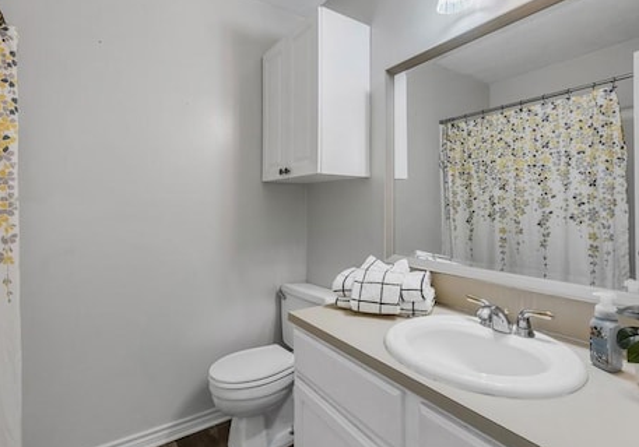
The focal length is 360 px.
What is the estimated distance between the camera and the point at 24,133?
163 centimetres

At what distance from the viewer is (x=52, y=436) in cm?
169

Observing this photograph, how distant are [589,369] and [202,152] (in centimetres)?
188

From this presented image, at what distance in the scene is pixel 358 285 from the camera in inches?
52.6

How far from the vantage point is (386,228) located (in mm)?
1675

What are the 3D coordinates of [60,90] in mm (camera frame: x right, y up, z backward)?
(-1125, 590, -1680)

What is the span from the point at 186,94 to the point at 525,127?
164 cm

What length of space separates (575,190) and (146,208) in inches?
71.8

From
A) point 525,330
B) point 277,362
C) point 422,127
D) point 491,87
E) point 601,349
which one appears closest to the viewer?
point 601,349

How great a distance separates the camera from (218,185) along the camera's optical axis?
2.04 metres

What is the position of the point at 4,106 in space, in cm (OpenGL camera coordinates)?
(-122, 46, -151)

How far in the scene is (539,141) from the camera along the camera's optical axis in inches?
42.3

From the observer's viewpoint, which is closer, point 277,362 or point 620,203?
point 620,203

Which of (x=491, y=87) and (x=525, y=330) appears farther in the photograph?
(x=491, y=87)

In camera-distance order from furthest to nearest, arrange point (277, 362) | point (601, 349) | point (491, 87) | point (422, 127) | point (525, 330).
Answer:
point (277, 362) → point (422, 127) → point (491, 87) → point (525, 330) → point (601, 349)

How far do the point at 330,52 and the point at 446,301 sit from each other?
1223 millimetres

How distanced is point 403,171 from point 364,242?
424 millimetres

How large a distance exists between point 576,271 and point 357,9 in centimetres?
164

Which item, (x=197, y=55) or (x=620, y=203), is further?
(x=197, y=55)

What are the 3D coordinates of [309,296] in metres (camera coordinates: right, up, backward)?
(-0.04, -0.39, -1.93)

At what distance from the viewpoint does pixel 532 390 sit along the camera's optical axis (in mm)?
699

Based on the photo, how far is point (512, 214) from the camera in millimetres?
1162

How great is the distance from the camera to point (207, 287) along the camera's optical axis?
6.63ft
